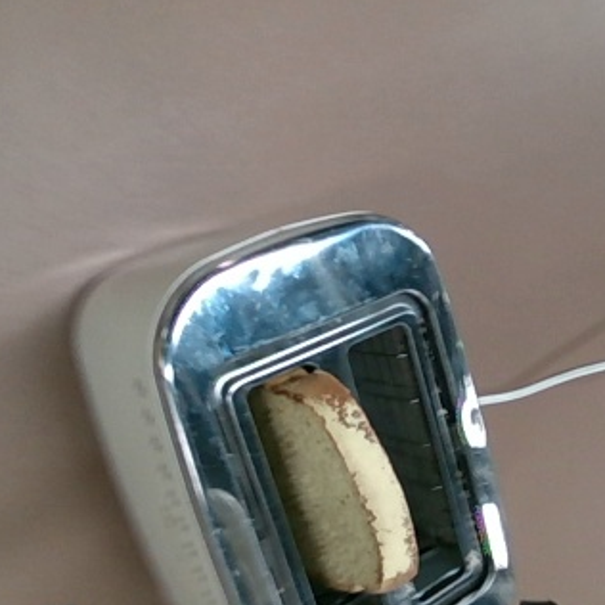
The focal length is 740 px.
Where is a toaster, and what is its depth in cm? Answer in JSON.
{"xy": [339, 295], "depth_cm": 33.5}
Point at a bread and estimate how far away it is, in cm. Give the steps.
Location: (339, 489)
Opposite edges: (300, 370), (374, 592)
Size in the image = sqrt((374 - 300)^2 + (592 - 370)^2) = 234 px
Actual size: about 10.0 cm
Distance from the camera = focal length * actual size / size in the image = 740 * 10.0 / 234 = 31.6 cm
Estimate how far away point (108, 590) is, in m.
0.467
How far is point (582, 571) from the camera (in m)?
0.702
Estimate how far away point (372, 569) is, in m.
0.311
